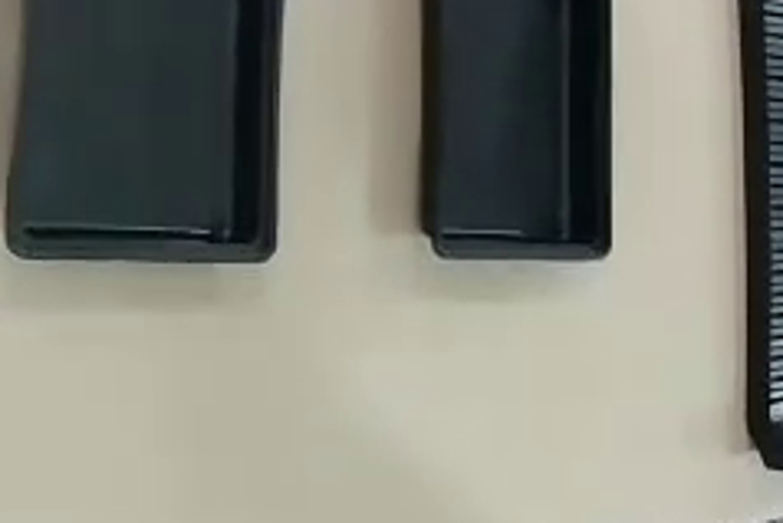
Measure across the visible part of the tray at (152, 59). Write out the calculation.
True span: about 12.7 cm
Endpoints: (26, 55), (279, 64)
Apparent span = sqrt((279 - 26)^2 + (64 - 55)^2) = 253 px
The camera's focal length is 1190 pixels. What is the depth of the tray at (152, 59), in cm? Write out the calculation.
Depth = focal length * true span / apparent span = 1190 * 12.7 / 253 = 59.7 cm
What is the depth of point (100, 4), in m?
0.557
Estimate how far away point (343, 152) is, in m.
0.644
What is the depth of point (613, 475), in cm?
78.3
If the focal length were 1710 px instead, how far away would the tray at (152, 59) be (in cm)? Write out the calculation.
Depth = focal length * true span / apparent span = 1710 * 12.7 / 253 = 85.8 cm
